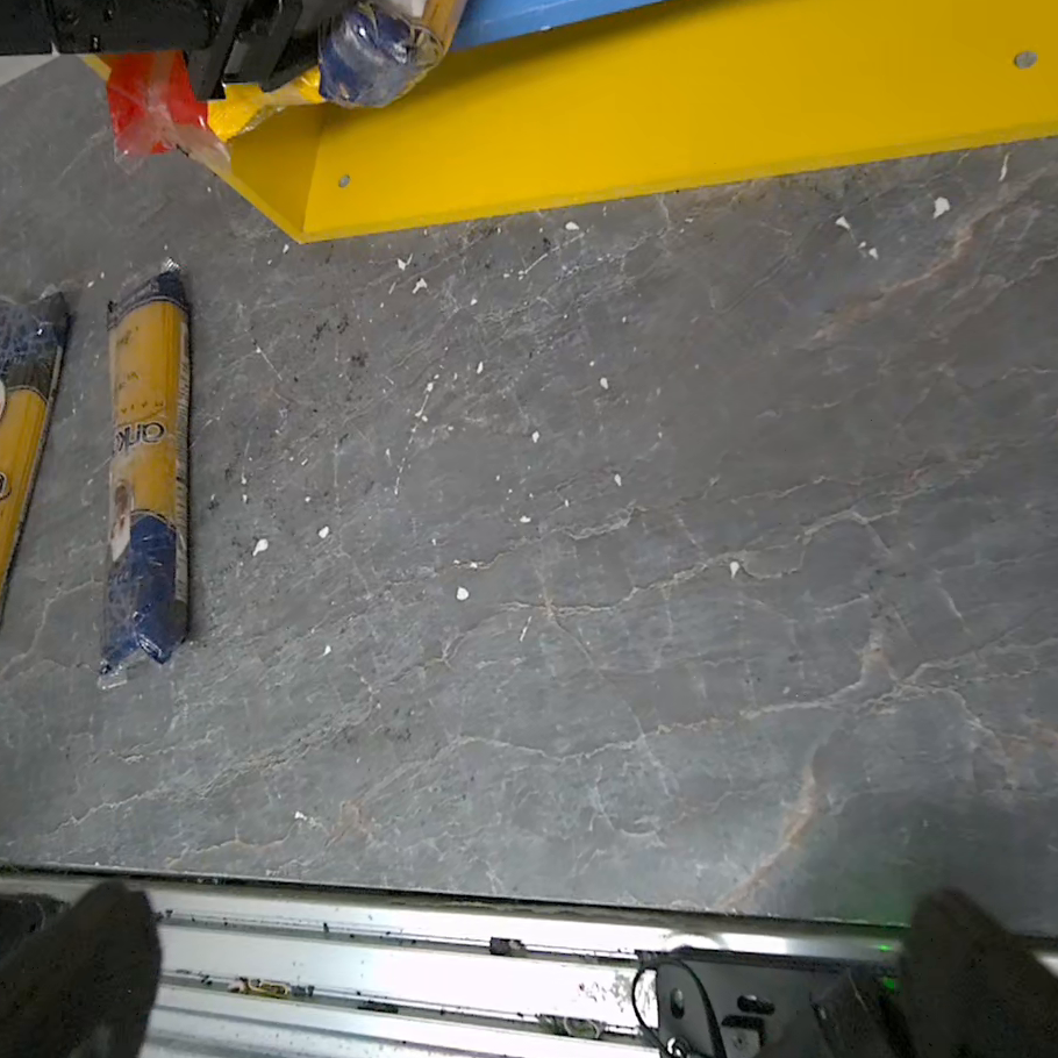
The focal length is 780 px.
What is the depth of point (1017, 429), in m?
0.367
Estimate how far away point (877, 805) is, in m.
0.352
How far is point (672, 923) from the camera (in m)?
0.373
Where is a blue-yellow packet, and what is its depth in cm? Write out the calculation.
Location: (148, 356)
Edges: (144, 655), (152, 275)
Span in the image = √((152 - 144)² + (655 - 275)²) = 380 px
Real span ≈ 27.1 cm
Distance = focal length × real span / span in the image = 780 × 27.1 / 380 = 55.6 cm
